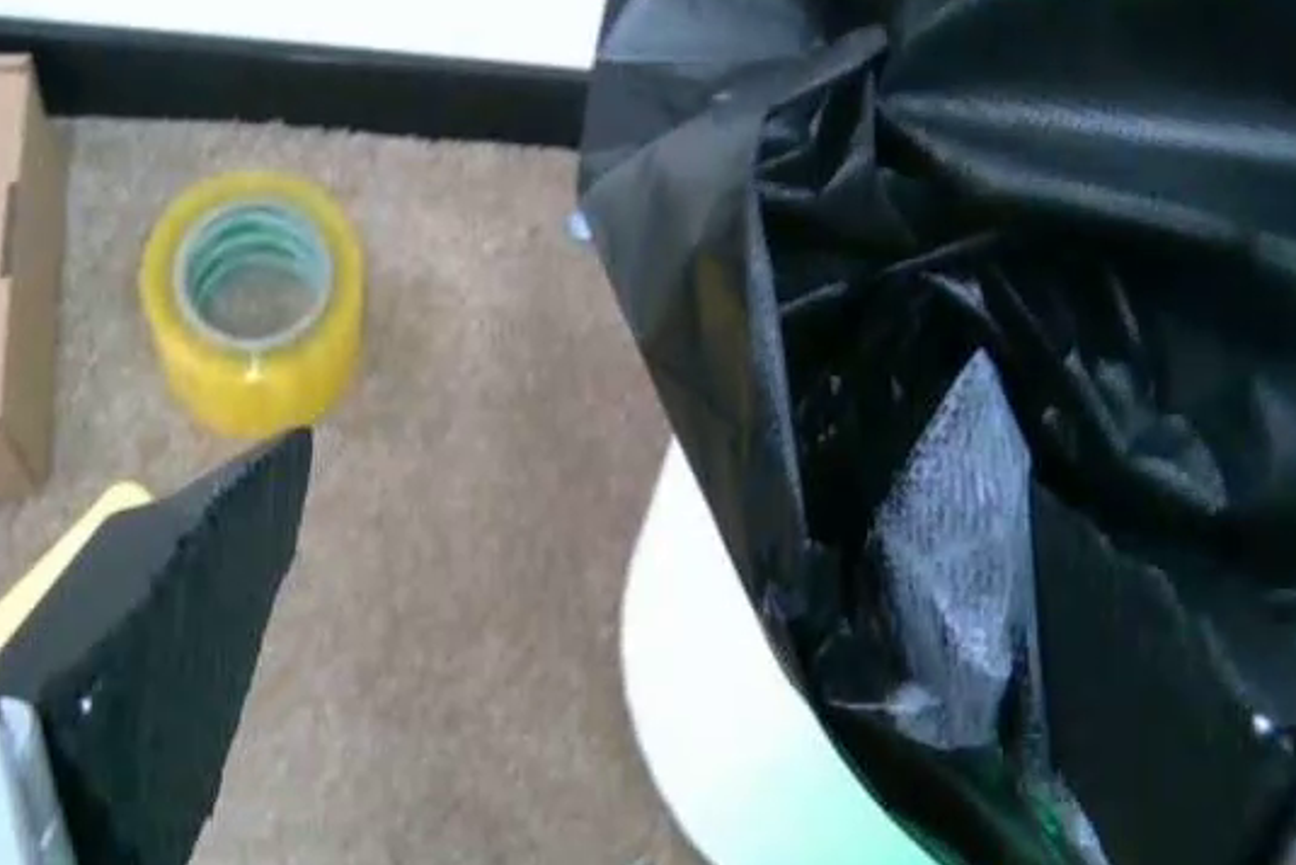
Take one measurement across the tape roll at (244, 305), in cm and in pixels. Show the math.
Real size ~ 11.7 cm
Edge pixels: (154, 331), (364, 271)
Size in the image = sqrt((364 - 154)**2 + (331 - 271)**2) = 218 px
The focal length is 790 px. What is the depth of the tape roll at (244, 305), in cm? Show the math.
Distance = focal length * real size / size in the image = 790 * 11.7 / 218 = 42.4 cm
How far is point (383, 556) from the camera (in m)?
0.444
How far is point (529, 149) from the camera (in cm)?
58.1
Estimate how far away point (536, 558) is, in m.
0.461
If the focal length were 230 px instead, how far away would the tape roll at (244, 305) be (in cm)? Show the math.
Distance = focal length * real size / size in the image = 230 * 11.7 / 218 = 12.3 cm
